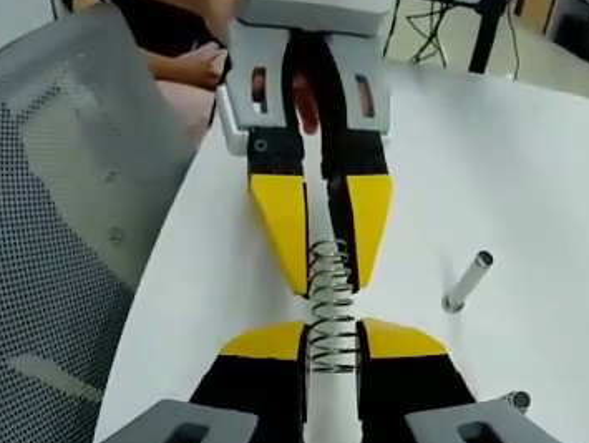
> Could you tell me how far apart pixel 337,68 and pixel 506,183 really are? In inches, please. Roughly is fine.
10
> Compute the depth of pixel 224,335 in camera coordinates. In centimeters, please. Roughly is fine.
22
